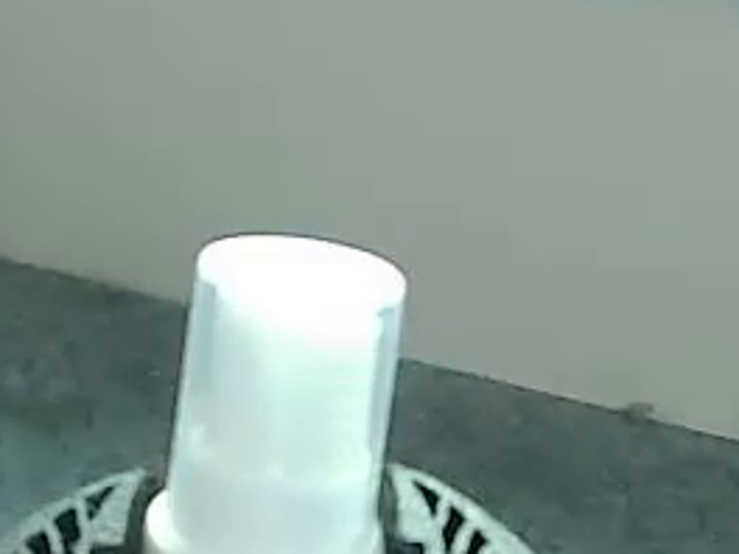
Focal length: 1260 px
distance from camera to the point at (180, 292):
62.5cm
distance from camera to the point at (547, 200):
54.4cm
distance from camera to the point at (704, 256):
53.7cm
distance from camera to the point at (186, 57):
55.7cm
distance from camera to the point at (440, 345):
59.7cm
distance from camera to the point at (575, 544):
51.0cm
